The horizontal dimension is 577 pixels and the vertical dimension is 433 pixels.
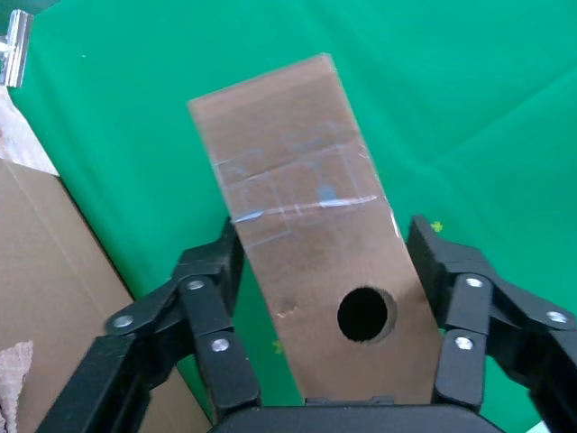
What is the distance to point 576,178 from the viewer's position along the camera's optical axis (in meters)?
0.369

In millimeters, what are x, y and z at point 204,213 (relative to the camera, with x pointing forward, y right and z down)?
(357, -76, -3)

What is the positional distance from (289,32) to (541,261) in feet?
1.055

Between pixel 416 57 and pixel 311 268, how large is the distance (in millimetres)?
301

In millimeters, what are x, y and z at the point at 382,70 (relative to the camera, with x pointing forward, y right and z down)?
(364, 88, -136)

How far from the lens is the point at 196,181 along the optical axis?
357 mm

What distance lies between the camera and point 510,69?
1.208ft

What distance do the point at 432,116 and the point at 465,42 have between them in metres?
0.078

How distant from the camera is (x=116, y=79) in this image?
353mm

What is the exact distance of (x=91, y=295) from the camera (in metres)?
0.283

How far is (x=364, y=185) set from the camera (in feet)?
0.467

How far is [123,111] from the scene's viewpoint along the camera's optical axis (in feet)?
1.159

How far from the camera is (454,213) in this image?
0.366 meters

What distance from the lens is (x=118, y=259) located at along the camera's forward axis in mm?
353

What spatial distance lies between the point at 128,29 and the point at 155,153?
11.3 cm

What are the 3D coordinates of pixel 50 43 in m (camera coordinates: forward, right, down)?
(0.351, -0.210, -0.152)

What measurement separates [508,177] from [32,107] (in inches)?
17.31

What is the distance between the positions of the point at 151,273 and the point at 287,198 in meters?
0.249
